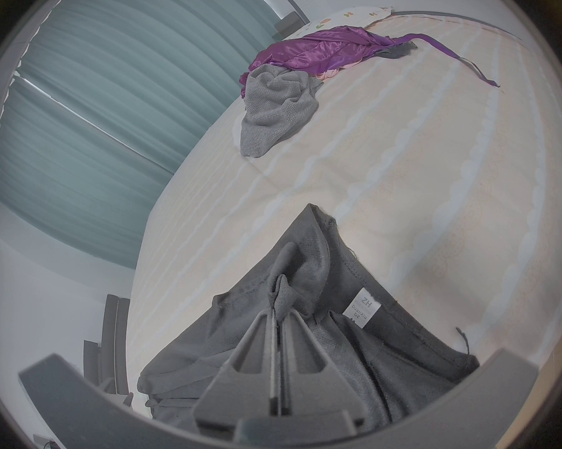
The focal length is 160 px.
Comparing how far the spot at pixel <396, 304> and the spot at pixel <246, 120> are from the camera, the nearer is the spot at pixel <396, 304>.
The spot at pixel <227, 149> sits 17 inches from the camera.
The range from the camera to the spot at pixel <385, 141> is 6 inches.
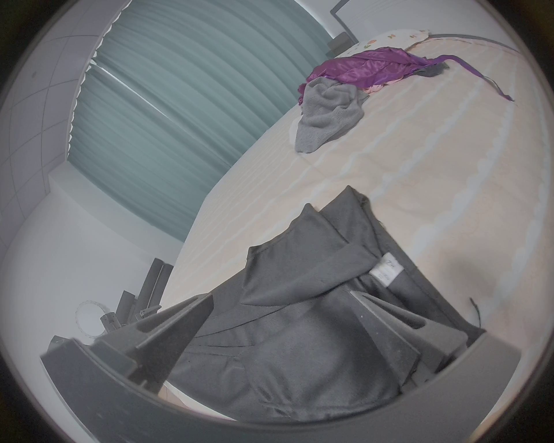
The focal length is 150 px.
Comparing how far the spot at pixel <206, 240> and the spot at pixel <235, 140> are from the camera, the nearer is the spot at pixel <206, 240>.
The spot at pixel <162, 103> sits 40 inches from the camera.
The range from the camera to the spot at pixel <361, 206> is 6 inches.
